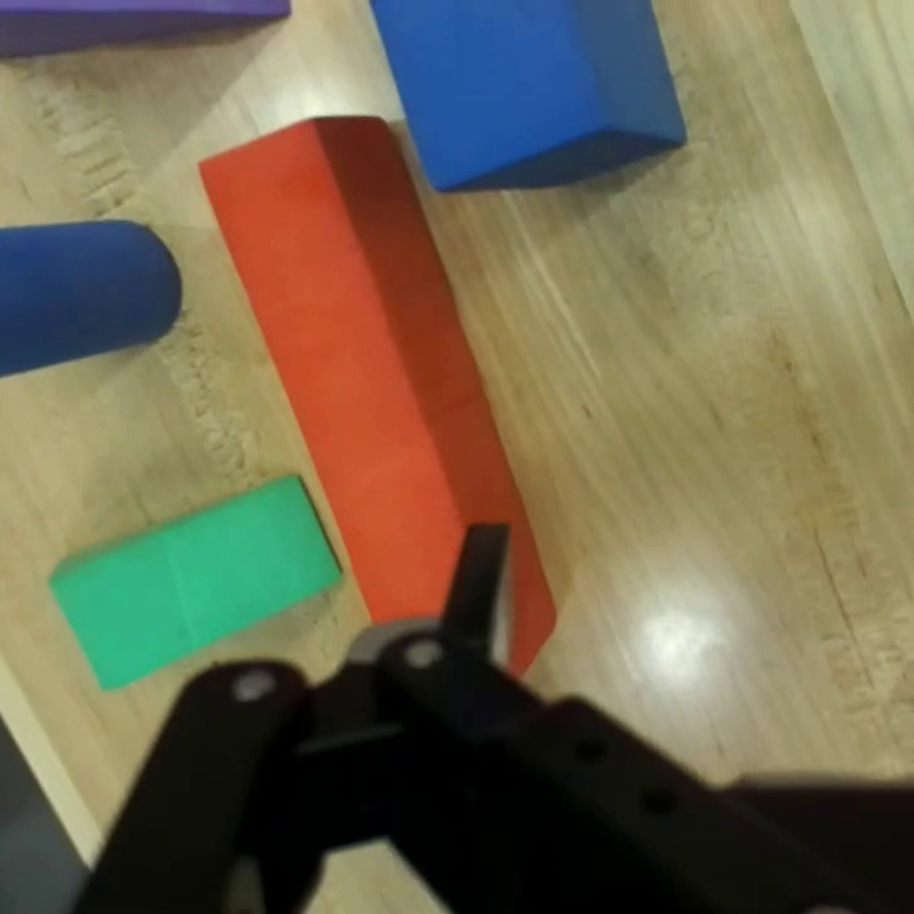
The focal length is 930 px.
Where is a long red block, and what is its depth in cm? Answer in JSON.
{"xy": [356, 367], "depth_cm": 23.7}
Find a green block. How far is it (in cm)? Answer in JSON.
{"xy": [196, 585], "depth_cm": 27.1}
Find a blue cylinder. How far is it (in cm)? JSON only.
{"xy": [37, 305], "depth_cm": 23.6}
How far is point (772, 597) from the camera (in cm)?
26.5
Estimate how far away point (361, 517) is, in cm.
24.7
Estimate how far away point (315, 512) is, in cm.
29.2
